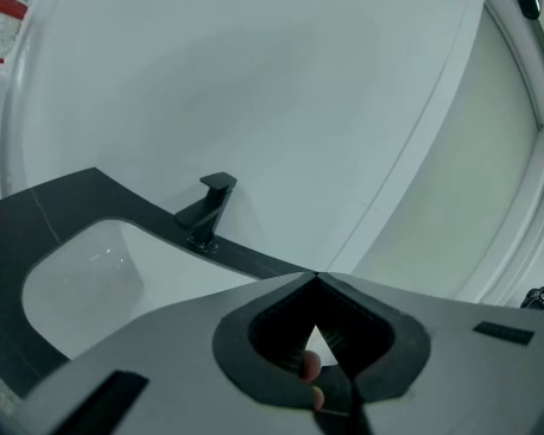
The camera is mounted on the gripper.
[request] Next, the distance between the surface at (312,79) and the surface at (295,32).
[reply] 0.122 meters
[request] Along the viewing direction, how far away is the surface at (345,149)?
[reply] 0.396 meters
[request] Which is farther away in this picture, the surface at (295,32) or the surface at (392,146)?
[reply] The surface at (392,146)
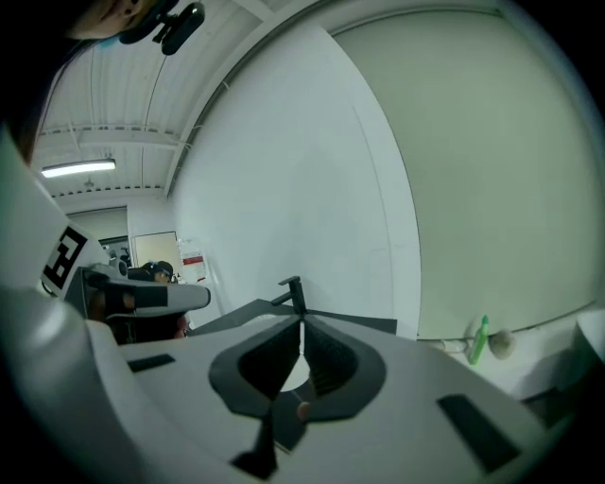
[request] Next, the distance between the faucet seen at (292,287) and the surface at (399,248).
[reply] 0.429 meters
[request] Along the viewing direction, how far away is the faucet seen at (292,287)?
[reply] 0.581 meters
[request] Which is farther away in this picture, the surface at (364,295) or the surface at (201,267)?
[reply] The surface at (201,267)
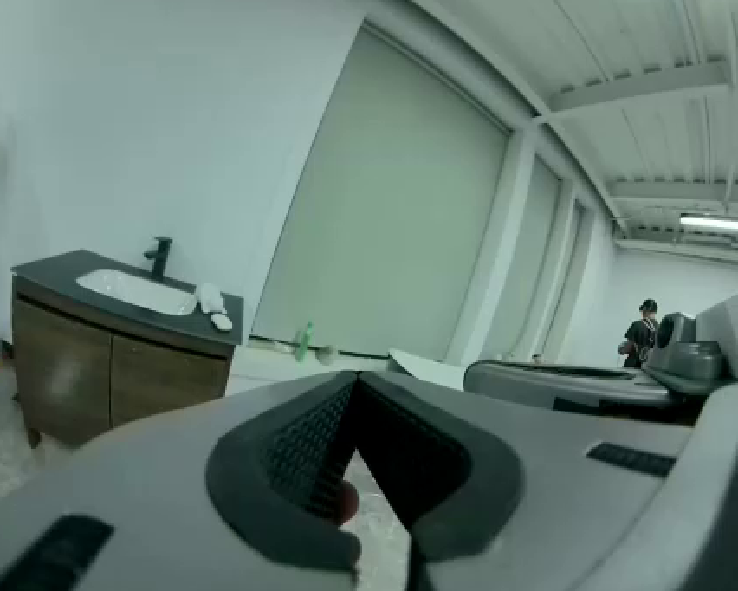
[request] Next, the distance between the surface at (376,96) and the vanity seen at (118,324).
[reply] 1.658 meters
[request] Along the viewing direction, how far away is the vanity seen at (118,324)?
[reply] 0.564 meters
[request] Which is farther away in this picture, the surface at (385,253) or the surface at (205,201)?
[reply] The surface at (385,253)
